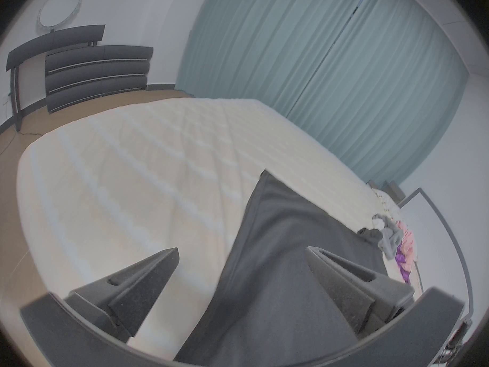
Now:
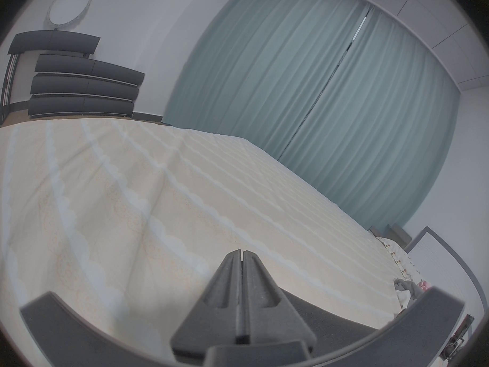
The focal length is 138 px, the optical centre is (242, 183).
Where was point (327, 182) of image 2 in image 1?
[330, 137]
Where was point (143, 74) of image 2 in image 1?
[151, 48]
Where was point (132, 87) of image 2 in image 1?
[143, 62]
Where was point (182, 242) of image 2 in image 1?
[247, 153]
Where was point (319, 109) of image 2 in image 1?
[323, 71]
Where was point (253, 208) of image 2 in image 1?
[270, 146]
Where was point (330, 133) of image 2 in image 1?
[334, 93]
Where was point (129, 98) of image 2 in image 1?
[142, 72]
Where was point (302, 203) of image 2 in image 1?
[301, 148]
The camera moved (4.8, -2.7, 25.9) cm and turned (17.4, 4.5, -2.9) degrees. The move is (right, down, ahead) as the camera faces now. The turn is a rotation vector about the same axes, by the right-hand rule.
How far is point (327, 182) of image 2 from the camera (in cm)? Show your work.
In image 1: (330, 137)
Lens distortion: too large to triangulate
Estimated depth ~ 121.6 cm
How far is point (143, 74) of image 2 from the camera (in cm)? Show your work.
In image 1: (151, 48)
Lens distortion: too large to triangulate
Estimated depth ~ 110.2 cm
